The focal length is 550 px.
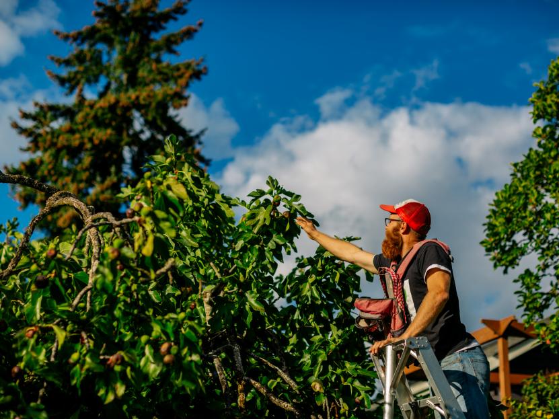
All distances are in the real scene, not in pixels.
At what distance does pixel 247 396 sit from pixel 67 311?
1704 millimetres

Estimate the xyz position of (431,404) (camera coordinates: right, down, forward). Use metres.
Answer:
(0.81, 1.04, 2.92)

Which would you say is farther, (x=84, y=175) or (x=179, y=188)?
(x=84, y=175)

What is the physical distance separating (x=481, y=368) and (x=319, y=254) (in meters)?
1.43

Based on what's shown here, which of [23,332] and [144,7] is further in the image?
[144,7]

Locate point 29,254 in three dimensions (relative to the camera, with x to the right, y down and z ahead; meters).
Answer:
(-1.31, 0.24, 2.86)

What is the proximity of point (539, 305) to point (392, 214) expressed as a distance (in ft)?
16.1

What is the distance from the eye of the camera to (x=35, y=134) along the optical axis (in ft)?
63.9

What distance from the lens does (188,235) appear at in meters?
3.91

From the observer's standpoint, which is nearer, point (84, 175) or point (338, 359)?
point (338, 359)

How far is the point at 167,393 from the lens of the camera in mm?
2818

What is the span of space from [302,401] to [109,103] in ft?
55.4

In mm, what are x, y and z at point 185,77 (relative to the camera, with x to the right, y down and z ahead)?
(-3602, -5105, 21094)

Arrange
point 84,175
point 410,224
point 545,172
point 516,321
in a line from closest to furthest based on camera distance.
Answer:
point 410,224, point 545,172, point 516,321, point 84,175

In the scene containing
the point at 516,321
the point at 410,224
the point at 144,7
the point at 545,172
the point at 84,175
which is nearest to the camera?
the point at 410,224

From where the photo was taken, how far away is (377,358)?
337cm

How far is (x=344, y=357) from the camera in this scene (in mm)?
4004

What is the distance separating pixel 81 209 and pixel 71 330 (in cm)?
98

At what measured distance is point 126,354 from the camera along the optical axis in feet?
7.34

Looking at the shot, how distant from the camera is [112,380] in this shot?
7.34 ft

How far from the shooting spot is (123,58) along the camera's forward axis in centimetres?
2172

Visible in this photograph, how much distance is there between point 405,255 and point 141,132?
17.9 m

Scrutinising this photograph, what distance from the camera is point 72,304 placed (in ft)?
8.27
